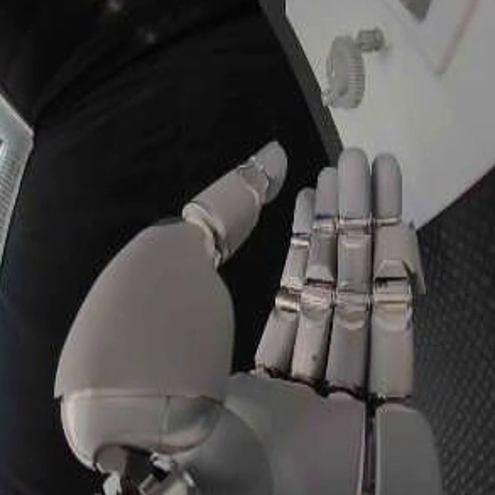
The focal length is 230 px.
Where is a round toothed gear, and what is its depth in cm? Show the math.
Position in the image: (345, 61)
Endpoints: (345, 36), (345, 107)
Apparent span = 107 − 36 = 71 px
Actual span ≈ 5.9 cm
Depth = focal length × actual span ÷ apparent span = 230 × 5.9 ÷ 71 = 19.1 cm
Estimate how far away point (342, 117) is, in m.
0.25
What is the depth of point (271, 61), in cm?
101.0
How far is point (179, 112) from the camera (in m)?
1.02
